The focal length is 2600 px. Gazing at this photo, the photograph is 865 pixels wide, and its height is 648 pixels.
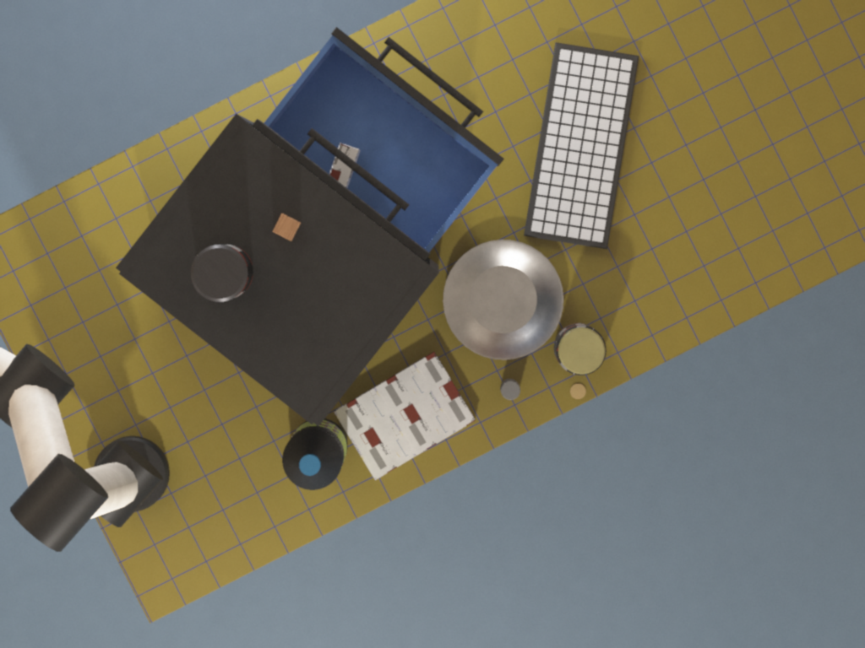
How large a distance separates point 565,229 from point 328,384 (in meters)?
0.66

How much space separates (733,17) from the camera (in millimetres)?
3990

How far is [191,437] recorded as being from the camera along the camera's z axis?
13.181 feet

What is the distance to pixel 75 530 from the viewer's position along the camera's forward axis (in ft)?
11.11

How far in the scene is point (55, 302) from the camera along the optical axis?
13.153 feet

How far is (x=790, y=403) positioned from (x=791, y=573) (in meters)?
0.31

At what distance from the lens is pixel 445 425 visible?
399.1cm

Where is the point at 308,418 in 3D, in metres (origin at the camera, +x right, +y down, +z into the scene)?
(-0.166, 0.127, 3.477)

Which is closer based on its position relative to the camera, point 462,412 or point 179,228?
point 179,228

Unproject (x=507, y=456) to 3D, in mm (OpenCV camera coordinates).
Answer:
(135, 240, 4681)

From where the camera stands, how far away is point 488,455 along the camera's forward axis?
468.1 cm

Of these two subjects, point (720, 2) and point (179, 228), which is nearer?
point (179, 228)

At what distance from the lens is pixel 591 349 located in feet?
12.83

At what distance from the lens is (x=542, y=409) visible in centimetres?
401.5

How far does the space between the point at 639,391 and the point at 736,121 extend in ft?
2.66

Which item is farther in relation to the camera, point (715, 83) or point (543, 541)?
point (543, 541)

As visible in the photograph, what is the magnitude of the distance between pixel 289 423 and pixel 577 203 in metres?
0.56
